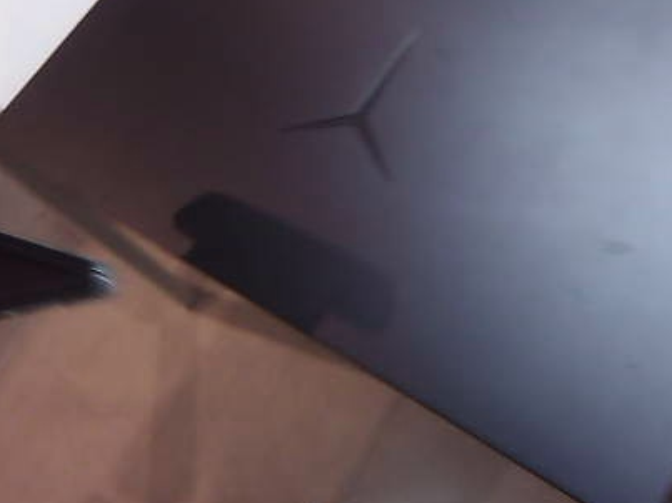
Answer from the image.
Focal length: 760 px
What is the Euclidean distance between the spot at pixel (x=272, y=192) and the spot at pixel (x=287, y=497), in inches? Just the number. 31.9
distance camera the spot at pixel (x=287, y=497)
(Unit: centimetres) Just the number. 106.5
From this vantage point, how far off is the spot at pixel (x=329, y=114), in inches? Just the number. 13.9
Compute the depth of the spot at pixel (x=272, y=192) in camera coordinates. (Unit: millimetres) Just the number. 342
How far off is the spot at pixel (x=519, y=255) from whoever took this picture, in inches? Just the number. 11.4
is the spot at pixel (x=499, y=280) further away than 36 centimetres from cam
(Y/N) N
